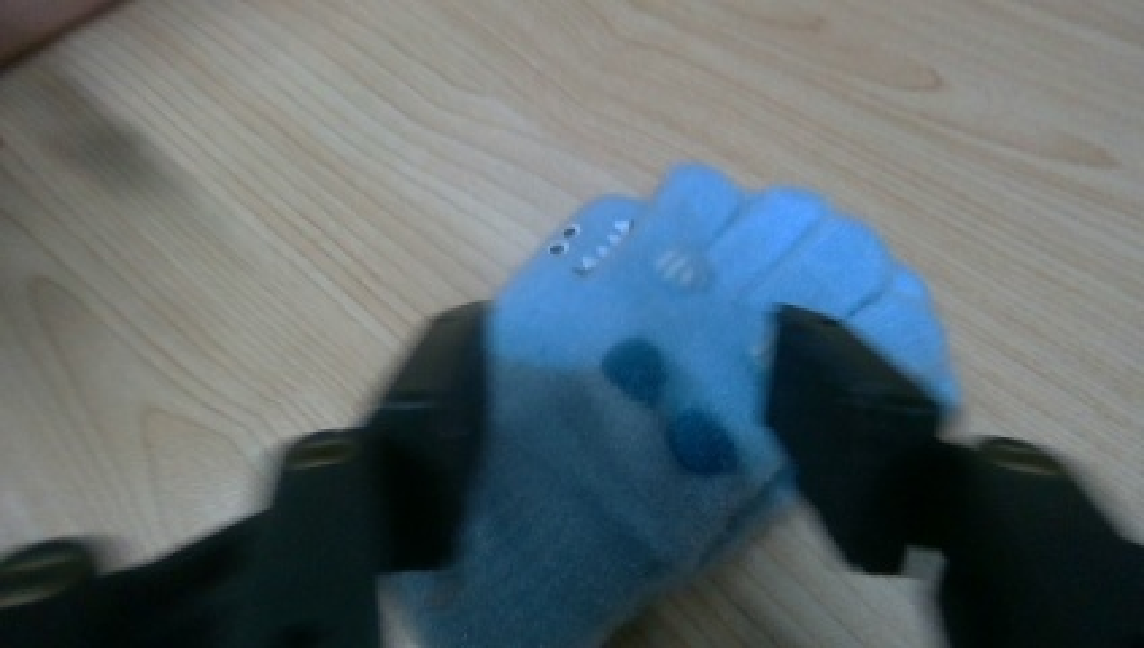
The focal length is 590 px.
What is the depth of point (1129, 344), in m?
0.141
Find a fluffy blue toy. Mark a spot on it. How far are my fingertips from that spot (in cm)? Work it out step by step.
Where the fingertips would meet: pixel (617, 357), depth ≈ 11.2 cm
Fluffy blue toy: pixel (632, 479), depth ≈ 10.8 cm
Ahead = object depth − fingertip depth = 10.8 − 11.2 = -0.4 cm
Right of the fingertips ≈ 0.3 cm
Down from the fingertips ≈ 2.2 cm
Total distance = √(ahead² + right² + down²) = √((-0.4)² + 0.3² + 2.2²) = 2.3 cm
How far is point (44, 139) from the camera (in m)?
0.187
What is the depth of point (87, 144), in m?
0.185
